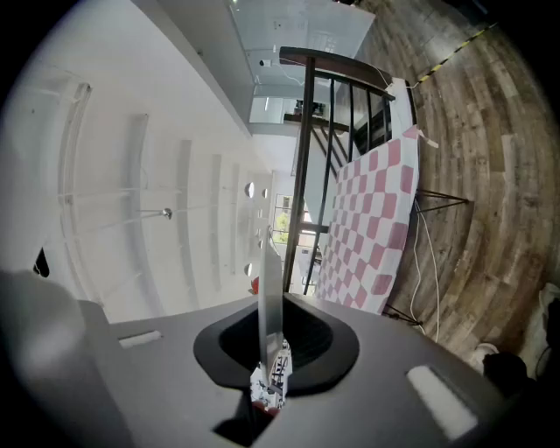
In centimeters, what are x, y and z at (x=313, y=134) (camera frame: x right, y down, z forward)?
(62.2, -174.3, 217.2)

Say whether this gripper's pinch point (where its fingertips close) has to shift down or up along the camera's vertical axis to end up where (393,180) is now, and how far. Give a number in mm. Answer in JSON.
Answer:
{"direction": "up", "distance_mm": 204}

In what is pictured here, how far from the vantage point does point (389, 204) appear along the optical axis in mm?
364

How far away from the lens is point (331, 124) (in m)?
0.897

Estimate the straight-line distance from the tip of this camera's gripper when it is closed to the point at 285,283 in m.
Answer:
1.123

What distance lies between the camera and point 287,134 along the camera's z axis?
3.059 m

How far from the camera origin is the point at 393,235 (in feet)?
1.148

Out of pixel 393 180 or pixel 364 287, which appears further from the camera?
pixel 364 287

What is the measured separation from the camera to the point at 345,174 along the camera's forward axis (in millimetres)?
722

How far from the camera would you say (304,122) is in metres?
0.862

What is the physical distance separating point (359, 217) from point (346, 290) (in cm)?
35.4

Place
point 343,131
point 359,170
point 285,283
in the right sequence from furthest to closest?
1. point 343,131
2. point 285,283
3. point 359,170

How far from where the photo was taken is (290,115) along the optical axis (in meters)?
1.998

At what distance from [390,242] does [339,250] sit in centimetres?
36.9

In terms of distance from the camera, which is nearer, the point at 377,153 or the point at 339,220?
the point at 377,153

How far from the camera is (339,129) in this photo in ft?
6.600

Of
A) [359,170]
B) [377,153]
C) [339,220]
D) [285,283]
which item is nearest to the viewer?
[377,153]

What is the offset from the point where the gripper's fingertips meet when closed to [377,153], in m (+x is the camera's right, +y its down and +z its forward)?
(0.390, -0.342, 0.310)

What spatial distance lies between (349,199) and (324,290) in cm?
62.1

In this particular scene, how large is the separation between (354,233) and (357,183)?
24.5 centimetres

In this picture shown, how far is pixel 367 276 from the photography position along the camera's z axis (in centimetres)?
43.5

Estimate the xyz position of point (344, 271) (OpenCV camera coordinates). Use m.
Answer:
(0.328, 0.234, 0.627)

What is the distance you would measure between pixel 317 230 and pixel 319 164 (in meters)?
1.751

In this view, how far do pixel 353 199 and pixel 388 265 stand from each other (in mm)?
366

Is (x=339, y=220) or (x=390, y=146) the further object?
(x=339, y=220)

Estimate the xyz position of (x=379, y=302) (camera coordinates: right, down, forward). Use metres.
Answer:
(0.372, 0.287, 0.391)
